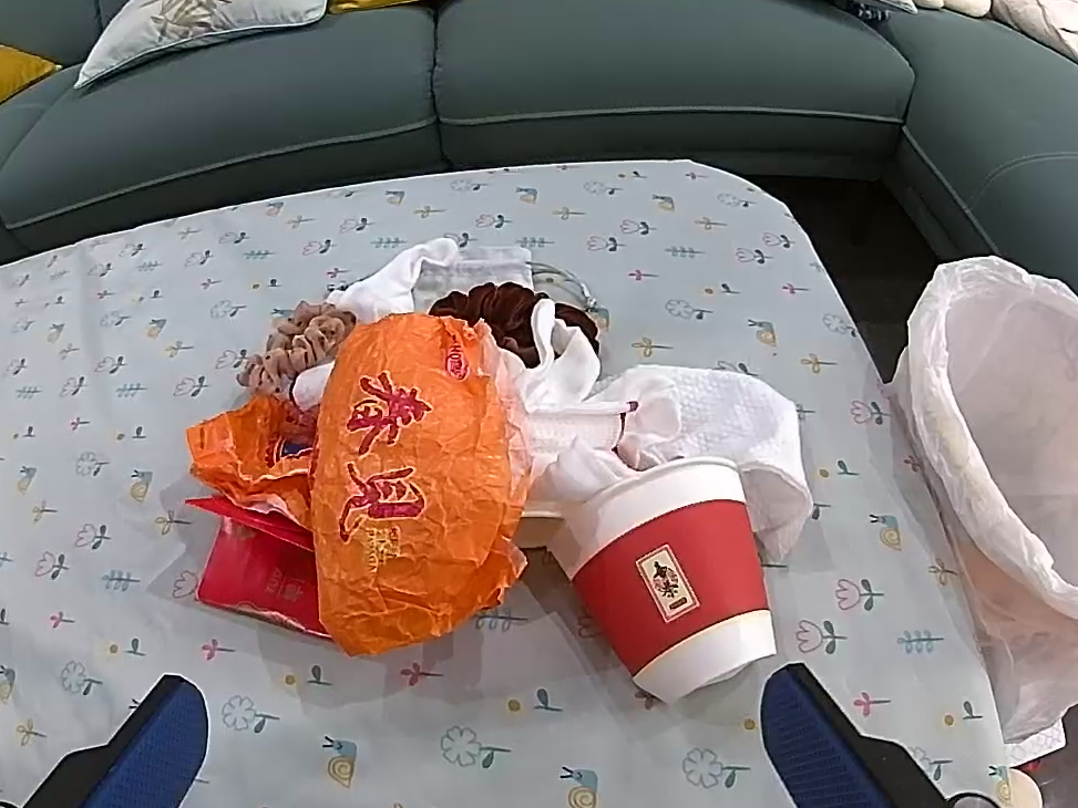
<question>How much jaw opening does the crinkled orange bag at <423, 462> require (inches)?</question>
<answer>3.3 inches</answer>
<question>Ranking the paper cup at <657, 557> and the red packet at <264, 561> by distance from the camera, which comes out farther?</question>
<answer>the red packet</answer>
